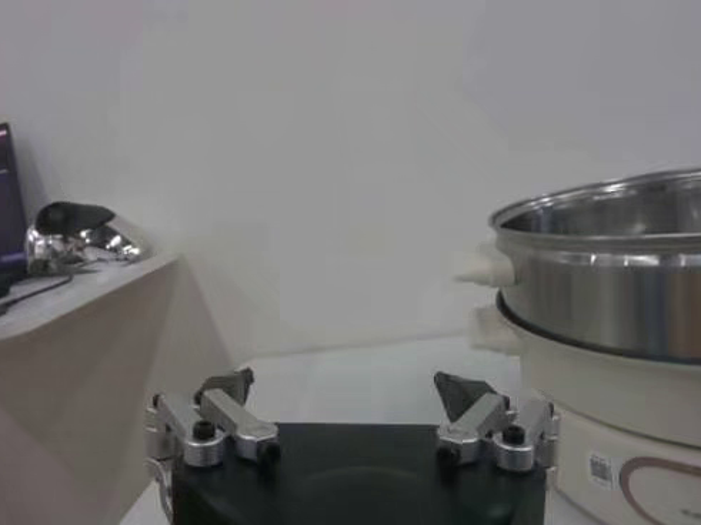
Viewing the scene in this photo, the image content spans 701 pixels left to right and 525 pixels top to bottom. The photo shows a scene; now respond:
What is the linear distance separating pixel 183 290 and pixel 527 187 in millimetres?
568

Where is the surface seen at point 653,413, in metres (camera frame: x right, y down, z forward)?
(0.178, 0.089, 0.283)

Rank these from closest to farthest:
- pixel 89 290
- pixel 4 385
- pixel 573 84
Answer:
pixel 89 290 < pixel 573 84 < pixel 4 385

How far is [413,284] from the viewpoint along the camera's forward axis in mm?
733

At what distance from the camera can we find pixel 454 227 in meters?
0.706

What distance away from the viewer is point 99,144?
0.755 meters

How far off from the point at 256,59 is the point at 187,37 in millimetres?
114

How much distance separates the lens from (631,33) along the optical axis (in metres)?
0.622

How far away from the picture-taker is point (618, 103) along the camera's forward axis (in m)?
0.641

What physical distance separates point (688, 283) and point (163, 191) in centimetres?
70.9

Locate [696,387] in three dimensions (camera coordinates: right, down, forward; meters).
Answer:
(0.188, 0.068, 0.262)

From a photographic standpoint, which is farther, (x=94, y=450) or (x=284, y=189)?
(x=94, y=450)

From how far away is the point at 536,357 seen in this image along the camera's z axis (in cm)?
34.8

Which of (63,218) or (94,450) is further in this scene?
(94,450)

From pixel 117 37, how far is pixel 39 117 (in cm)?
19.7

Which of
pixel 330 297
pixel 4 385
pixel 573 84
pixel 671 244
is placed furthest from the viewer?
pixel 4 385

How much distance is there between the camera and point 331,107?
0.694 metres

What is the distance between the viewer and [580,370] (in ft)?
1.027

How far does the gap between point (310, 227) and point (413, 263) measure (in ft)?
0.552

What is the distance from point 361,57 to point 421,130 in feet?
0.443

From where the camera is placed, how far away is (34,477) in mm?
921

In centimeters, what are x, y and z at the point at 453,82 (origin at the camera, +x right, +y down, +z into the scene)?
(14.3, -25.3, 66.5)

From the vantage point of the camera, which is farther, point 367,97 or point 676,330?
point 367,97
